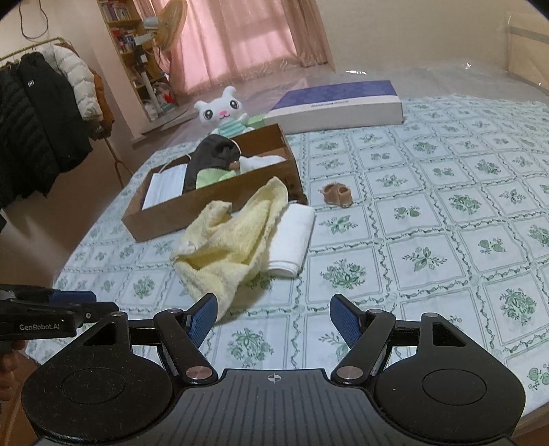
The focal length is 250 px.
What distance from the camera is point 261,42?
1.665m

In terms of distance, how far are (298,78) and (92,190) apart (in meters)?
1.500

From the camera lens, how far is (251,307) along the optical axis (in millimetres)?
291

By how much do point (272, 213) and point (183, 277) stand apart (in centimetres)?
15.0

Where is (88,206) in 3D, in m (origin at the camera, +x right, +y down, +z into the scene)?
(-1.161, -0.193, 1.298)

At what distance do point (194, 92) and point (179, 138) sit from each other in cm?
145.7

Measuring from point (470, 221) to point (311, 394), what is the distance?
0.340 meters

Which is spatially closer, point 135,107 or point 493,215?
point 493,215

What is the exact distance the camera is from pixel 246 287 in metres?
0.314

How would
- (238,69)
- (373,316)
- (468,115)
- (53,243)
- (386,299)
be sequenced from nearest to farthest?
(373,316) → (386,299) → (468,115) → (53,243) → (238,69)

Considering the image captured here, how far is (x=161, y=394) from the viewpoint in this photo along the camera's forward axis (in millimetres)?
46

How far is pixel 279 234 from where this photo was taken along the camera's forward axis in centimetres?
32.5

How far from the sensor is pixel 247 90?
1.507 metres

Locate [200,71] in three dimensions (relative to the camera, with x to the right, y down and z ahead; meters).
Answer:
(-0.648, -1.481, 1.876)

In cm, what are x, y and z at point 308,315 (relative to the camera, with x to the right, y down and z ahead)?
(3.8, 8.2, 26.1)

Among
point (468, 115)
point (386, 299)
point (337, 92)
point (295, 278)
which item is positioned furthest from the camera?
point (337, 92)

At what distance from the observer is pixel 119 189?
5.186ft

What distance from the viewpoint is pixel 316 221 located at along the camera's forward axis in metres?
0.367

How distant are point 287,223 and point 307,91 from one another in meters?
0.589

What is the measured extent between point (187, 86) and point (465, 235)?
2.423 metres

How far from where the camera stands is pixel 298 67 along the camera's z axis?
5.876ft

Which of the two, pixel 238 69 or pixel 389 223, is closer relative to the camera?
pixel 389 223
